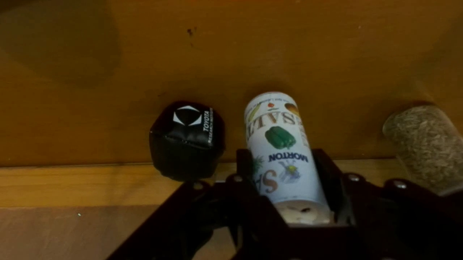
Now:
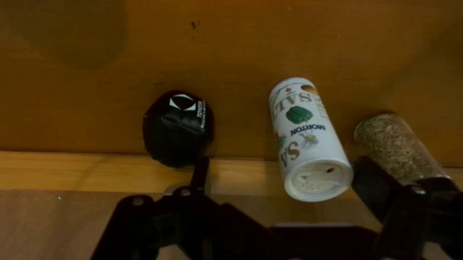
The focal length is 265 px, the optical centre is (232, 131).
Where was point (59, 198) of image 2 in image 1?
[79, 214]
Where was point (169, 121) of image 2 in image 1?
[174, 139]
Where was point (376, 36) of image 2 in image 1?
[407, 20]
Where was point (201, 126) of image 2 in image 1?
[208, 141]
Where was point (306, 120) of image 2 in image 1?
moved
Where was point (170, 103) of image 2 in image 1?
[174, 118]
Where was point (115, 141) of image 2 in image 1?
[127, 152]
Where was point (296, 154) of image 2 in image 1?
moved
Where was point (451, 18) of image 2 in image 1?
out of view
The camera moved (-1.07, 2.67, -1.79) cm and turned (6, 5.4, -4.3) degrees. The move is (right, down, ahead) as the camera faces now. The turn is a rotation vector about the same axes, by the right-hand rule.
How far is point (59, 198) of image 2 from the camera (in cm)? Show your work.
In image 1: (79, 214)
Lens distortion: small
With the camera's turn undone = (79, 214) rotated by (-6, -5.4, 4.3) degrees = (29, 238)
Disparity in y = 238 − 198 = 40 px
Pixels from centre = 238 − 131 = 107 px
Depth = (focal length × move down − pixels from centre × move ahead) ÷ disparity = (265 × 2.67 − 107 × (-1.79)) ÷ 40 = (707.55 − (-191.53)) ÷ 40 = 899.08 ÷ 40 = 22.5 cm
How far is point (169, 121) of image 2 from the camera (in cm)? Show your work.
In image 1: (174, 139)
Lens distortion: small
With the camera's turn undone = (174, 139) rotated by (-6, -5.4, 4.3) degrees = (145, 162)
Disparity in y = 162 − 121 = 41 px
Pixels from centre = 162 − 131 = 31 px
Depth = (focal length × move down − pixels from centre × move ahead) ÷ disparity = (265 × 2.67 − 31 × (-1.79)) ÷ 41 = (707.55 − (-55.49)) ÷ 41 = 763.04 ÷ 41 = 18.6 cm
